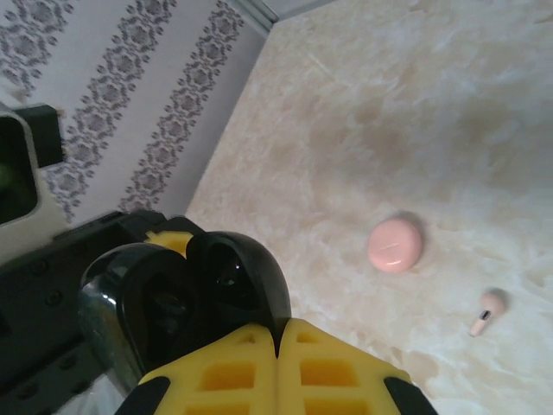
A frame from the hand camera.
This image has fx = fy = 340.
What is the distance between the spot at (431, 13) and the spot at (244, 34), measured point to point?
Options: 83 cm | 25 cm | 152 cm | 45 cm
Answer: 45 cm
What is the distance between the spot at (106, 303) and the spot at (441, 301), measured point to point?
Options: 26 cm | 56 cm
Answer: 26 cm
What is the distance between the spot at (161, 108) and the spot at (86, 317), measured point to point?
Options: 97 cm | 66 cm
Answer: 66 cm
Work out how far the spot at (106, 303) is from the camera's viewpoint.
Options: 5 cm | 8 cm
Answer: 8 cm
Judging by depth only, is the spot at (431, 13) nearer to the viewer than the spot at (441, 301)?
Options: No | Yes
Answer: No
